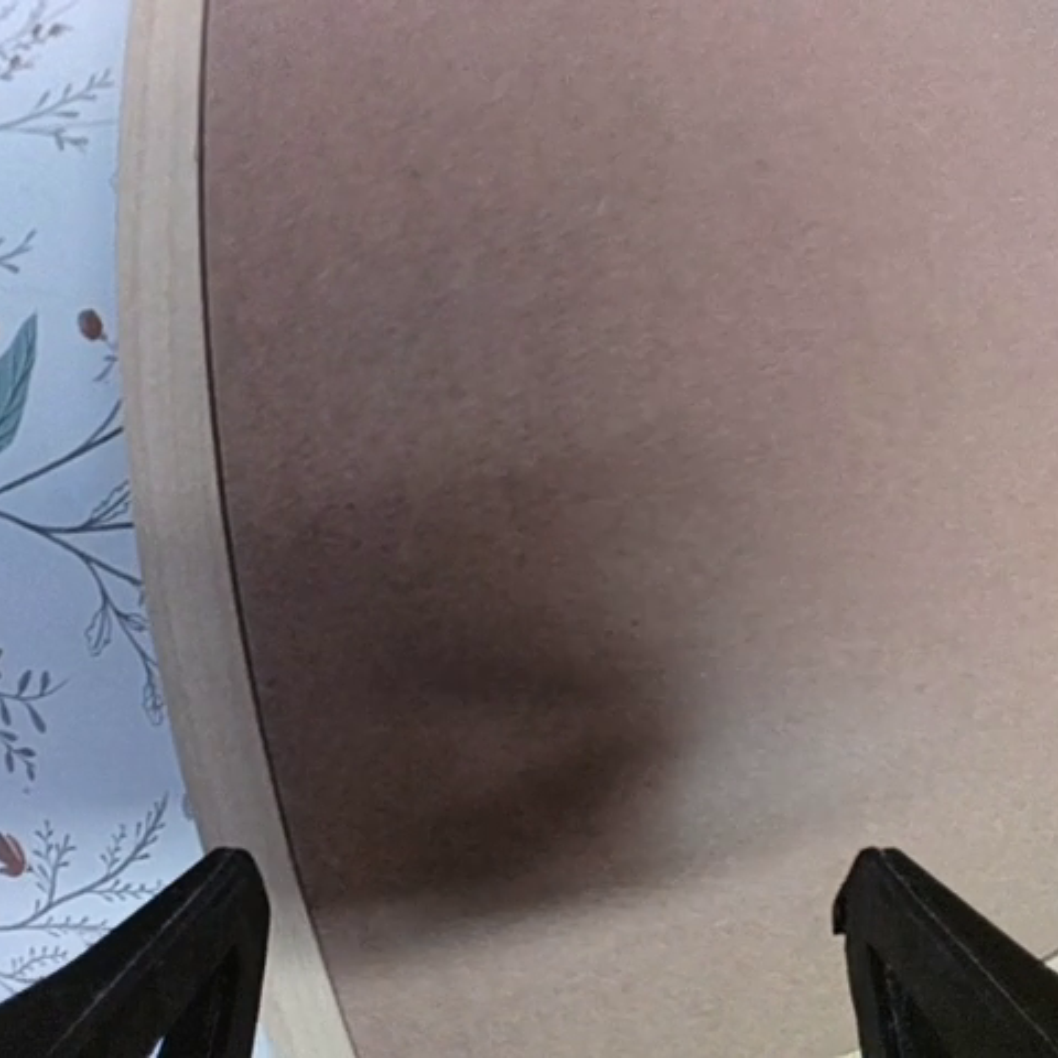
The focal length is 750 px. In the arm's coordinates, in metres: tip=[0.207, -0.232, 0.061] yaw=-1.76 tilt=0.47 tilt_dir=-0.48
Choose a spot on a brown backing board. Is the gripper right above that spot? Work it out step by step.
Brown backing board: at (739, 397)
Where the gripper would land: (527, 803)
Error right in the image ~ 0.041 m
Error up in the image ~ 0.075 m
Image right, in the arm's axes = (cos(yaw), sin(yaw)) = (cos(-1.76), sin(-1.76)) = (-0.188, -0.982)
Image up, in the arm's axes = (-sin(yaw), cos(yaw)) = (0.982, -0.188)
Move = error right * image right + error up * image up = 0.041 * (-0.188, -0.982) + 0.075 * (0.982, -0.188) = (0.066, -0.054) m
New position = tip + move = (0.207, -0.232) + (0.066, -0.054) = (0.273, -0.286) m
Length of the move = sqrt(0.066**2 + (-0.054)**2) = 0.085 m
Lined up (within 0.02 m)? 0.085 >= 0.02, so no
